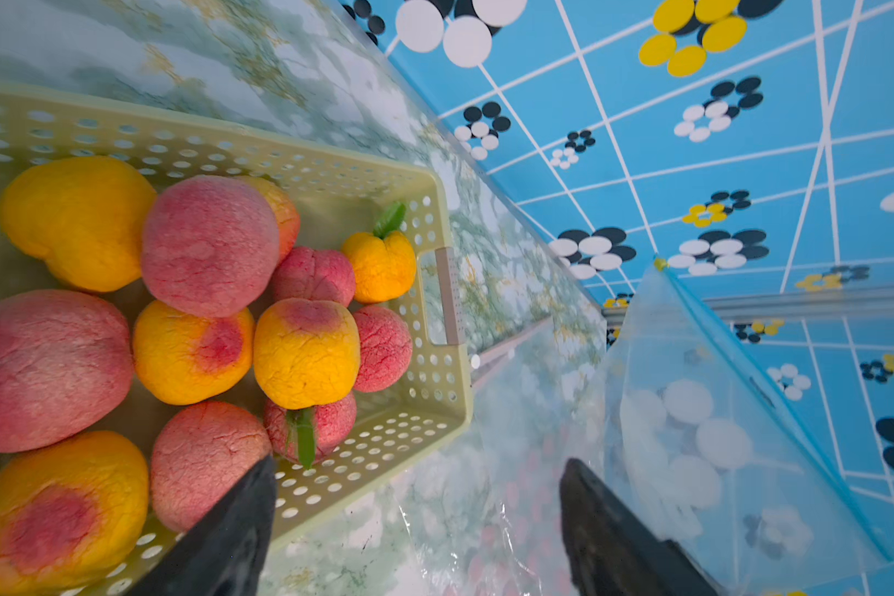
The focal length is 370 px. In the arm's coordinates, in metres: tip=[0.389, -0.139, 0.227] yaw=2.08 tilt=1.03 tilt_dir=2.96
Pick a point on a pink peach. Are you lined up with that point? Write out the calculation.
Pink peach: at (204, 462)
Spot straight below the gripper: (186, 419)
Offset right in the picture ≈ 0.007 m
Offset up in the picture ≈ -0.020 m
Picture right, in the arm's axes = (cos(yaw), sin(yaw)) = (cos(2.08), sin(2.08)) = (-0.487, 0.873)
Picture up, in the arm's axes = (-sin(yaw), cos(yaw)) = (-0.873, -0.487)
Move = offset right * picture right + offset up * picture up = 0.007 * (-0.487, 0.873) + (-0.020) * (-0.873, -0.487) = (0.014, 0.016) m
Goal = tip + move = (0.389, -0.139) + (0.014, 0.016) = (0.403, -0.123) m
Distance to move = sqrt(0.014^2 + 0.016^2) = 0.021 m
Lined up (within 0.02 m)? 0.021 >= 0.02, so no
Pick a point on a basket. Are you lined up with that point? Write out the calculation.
Basket: at (187, 138)
Spot straight below the gripper: (186, 419)
Offset right in the picture ≈ -0.031 m
Offset up in the picture ≈ 0.142 m
Picture right, in the arm's axes = (cos(yaw), sin(yaw)) = (cos(2.08), sin(2.08)) = (-0.487, 0.873)
Picture up, in the arm's axes = (-sin(yaw), cos(yaw)) = (-0.873, -0.487)
Move = offset right * picture right + offset up * picture up = -0.031 * (-0.487, 0.873) + 0.142 * (-0.873, -0.487) = (-0.109, -0.096) m
Goal = tip + move = (0.389, -0.139) + (-0.109, -0.096) = (0.280, -0.235) m
Distance to move = sqrt((-0.109)^2 + (-0.096)^2) = 0.145 m
Lined up (within 0.02 m)? 0.145 >= 0.02, so no
